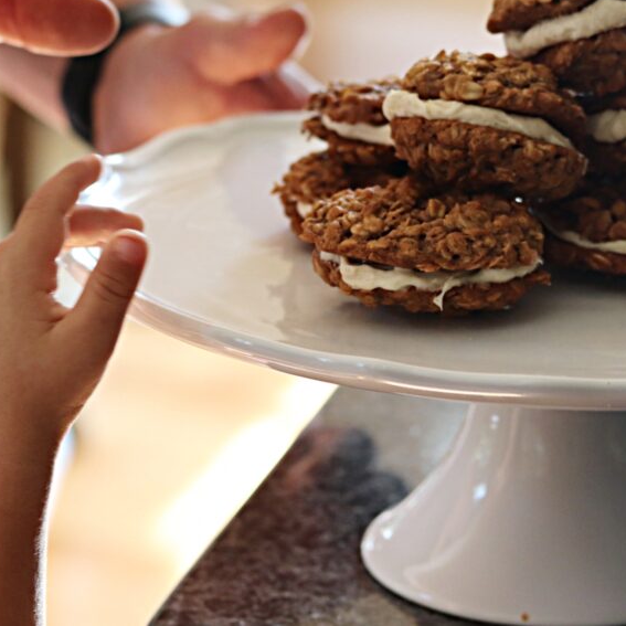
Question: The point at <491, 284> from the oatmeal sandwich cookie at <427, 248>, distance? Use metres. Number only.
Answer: 0.022

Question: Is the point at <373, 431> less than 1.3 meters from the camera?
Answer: Yep

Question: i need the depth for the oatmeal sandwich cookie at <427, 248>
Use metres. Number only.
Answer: 0.638

